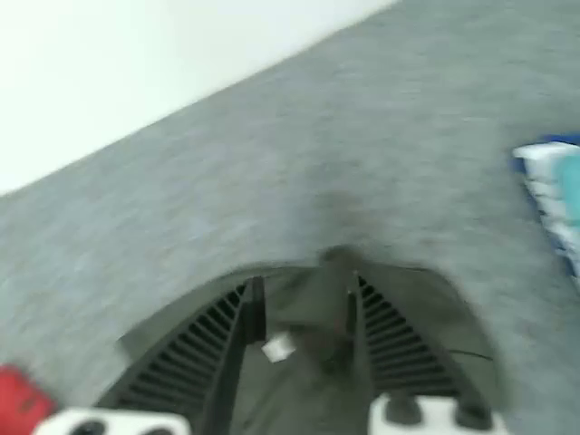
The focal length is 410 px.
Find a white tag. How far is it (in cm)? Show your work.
Location: (276, 348)
Edges: (267, 356), (291, 339)
Size in pixels = sqrt((291 - 267)**2 + (356 - 339)**2) = 29 px
Physical size ~ 2.4 cm
Distance = focal length * physical size / size in pixels = 410 * 2.4 / 29 = 33.9 cm
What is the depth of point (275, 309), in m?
0.346
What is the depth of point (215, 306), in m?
0.113
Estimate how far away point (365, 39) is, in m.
0.468
